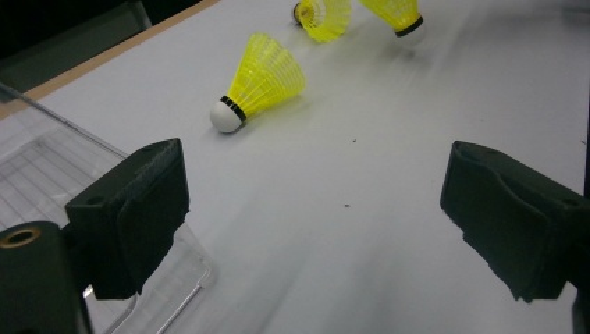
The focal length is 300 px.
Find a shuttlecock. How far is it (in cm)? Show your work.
Pixel: (322, 16)
Opposite edges: (295, 20), (348, 20)
Size in pixels = 348 − 295 = 53 px
Physical size ≈ 6.4 cm
Depth = focal length × physical size ÷ size in pixels = 300 × 6.4 ÷ 53 = 36.2 cm
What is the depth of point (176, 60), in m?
0.378
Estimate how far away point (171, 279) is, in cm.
17.2
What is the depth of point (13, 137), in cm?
30.0
